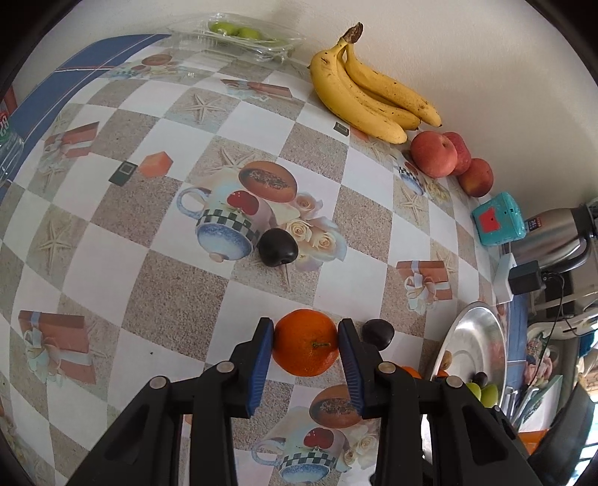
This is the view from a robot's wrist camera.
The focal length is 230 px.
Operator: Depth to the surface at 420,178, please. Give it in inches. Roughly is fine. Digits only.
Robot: 11
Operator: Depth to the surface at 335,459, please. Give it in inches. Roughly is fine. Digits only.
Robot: 6
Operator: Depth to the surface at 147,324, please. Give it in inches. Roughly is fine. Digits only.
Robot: 5
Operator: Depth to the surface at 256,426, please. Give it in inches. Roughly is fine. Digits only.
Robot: 5
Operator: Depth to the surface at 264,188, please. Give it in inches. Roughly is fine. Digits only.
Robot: 7
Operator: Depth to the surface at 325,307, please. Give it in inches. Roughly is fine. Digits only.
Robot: 7
